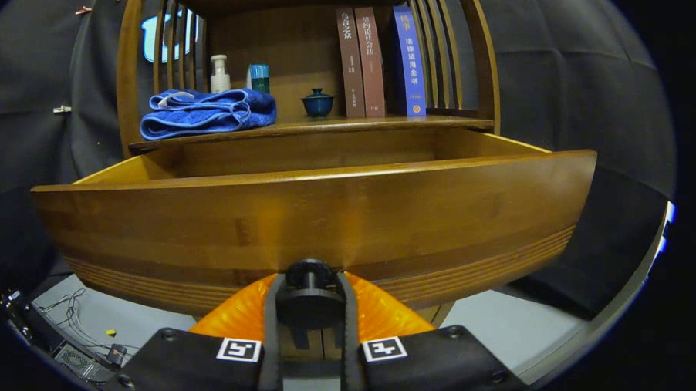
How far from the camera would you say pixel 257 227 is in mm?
134

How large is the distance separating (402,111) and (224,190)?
1.466 feet

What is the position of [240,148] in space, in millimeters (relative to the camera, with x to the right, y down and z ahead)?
(-173, -86, 375)

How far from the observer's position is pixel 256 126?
0.323 meters

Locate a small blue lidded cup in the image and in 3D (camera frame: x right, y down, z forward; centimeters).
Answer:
[318, 103], at (-5.9, -22.1, 49.6)

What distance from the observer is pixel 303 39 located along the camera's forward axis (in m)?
0.529

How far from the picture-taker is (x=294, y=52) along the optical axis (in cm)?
54.2

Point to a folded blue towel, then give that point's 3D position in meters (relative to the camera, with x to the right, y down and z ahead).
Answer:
(207, 112), at (-0.179, -0.121, 0.274)

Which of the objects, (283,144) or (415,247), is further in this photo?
(283,144)

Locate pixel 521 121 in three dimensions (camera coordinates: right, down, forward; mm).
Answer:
(635, -276, 712)

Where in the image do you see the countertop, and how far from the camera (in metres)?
(354, 126), 0.301 metres

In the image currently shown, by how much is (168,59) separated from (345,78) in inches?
14.43

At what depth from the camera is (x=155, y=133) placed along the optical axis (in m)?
0.275

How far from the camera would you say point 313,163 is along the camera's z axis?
0.396 m

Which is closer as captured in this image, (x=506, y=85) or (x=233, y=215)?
(x=233, y=215)

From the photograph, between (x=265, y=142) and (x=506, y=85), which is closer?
(x=265, y=142)

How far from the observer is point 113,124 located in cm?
76.1

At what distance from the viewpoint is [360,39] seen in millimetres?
411

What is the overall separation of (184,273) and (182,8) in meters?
0.637

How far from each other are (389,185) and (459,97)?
36.3 cm
